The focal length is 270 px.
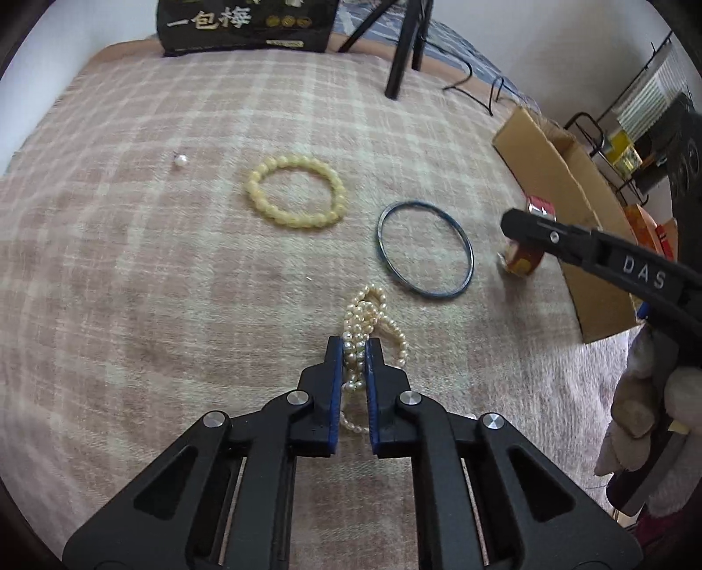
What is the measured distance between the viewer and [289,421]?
0.230 feet

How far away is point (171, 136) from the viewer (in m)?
0.151

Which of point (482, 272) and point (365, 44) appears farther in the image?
point (365, 44)

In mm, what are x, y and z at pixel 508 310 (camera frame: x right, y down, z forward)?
(110, 24, 167)

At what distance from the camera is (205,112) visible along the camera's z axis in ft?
0.556

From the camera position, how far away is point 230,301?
0.124 meters

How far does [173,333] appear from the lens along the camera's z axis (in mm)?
109

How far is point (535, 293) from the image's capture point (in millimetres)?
182

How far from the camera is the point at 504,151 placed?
249 mm

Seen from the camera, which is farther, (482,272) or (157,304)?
(482,272)

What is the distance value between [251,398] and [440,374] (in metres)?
0.099

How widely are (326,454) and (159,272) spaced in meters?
0.119

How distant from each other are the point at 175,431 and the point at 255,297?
0.080 metres

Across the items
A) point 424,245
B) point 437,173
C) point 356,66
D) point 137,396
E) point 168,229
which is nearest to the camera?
point 137,396

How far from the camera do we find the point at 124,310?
0.103 metres

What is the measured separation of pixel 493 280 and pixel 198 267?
7.34 inches

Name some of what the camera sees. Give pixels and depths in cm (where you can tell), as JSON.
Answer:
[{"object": "yellow bead bracelet", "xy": [254, 183]}, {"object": "thin blue bangle", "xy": [412, 204]}, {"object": "single loose pearl", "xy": [181, 160], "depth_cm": 14.4}, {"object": "pink checked blanket", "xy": [176, 285], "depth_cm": 11.8}]

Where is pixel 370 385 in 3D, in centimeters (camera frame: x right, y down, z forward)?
(0.7, 3.9, 9.3)
